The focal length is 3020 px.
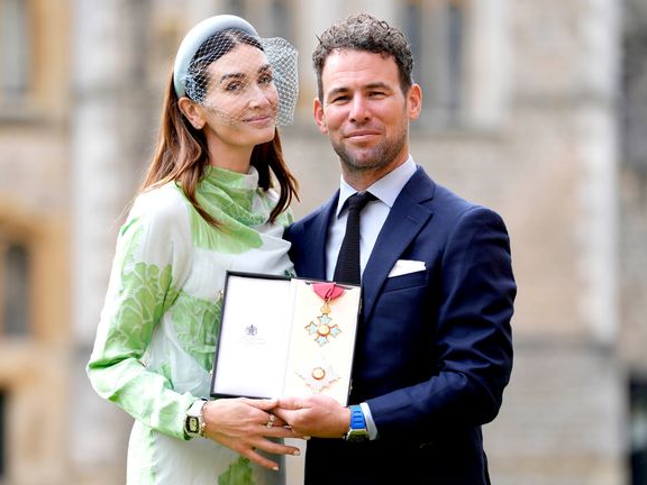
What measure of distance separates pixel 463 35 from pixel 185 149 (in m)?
23.2

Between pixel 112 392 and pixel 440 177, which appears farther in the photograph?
pixel 440 177

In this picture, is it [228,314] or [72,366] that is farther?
[72,366]

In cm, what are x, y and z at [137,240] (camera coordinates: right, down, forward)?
(-38, 0, 621)

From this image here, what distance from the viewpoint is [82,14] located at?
29.8 m

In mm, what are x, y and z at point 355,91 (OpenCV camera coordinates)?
(65, -305, 6103)

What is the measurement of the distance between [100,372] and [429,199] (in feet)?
2.52

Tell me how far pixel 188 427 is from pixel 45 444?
24.2 metres

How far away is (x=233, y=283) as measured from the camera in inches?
236

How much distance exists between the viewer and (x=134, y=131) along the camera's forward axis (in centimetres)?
2916

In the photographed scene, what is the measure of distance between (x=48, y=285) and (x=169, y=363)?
24.2 meters

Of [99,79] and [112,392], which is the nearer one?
[112,392]

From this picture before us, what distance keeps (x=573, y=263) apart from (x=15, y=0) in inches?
249

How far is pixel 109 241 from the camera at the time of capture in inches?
1162

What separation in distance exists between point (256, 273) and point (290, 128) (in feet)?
73.5

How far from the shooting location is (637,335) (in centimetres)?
3445

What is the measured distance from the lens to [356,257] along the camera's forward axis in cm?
618

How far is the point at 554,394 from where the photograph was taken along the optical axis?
29.3 m

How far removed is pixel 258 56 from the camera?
6.39 meters

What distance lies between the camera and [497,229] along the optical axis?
607cm

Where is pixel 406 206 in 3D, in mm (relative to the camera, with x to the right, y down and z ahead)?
(171, -76, 6246)
